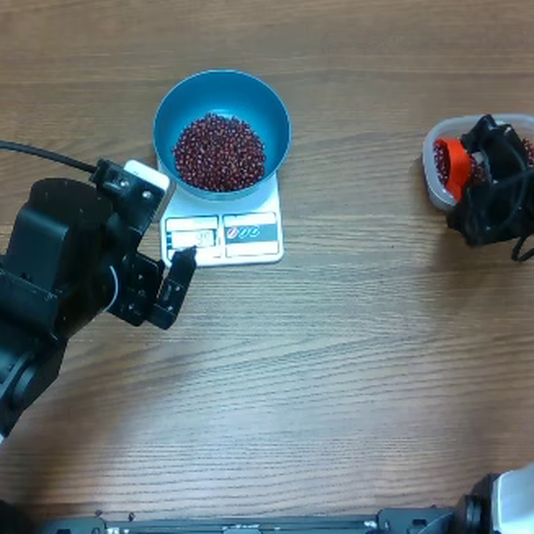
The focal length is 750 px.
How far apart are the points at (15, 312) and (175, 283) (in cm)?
15.6
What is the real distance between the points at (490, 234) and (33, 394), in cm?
52.6
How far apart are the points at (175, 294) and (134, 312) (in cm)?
3.7
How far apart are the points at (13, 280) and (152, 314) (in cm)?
17.0
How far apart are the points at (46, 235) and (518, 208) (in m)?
0.50
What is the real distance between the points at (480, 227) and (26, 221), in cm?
51.0
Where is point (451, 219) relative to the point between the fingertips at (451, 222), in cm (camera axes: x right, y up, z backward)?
-0.3, 0.4, 0.8
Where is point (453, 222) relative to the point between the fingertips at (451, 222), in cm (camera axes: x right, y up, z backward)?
-0.1, 0.0, 1.0
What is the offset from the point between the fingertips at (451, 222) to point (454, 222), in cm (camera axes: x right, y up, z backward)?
-0.1, 0.0, 1.4
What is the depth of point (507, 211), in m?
0.77
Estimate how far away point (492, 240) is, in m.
0.79
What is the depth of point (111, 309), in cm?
63.2
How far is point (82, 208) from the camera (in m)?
0.50
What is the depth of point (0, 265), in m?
0.50
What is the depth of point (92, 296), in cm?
56.5
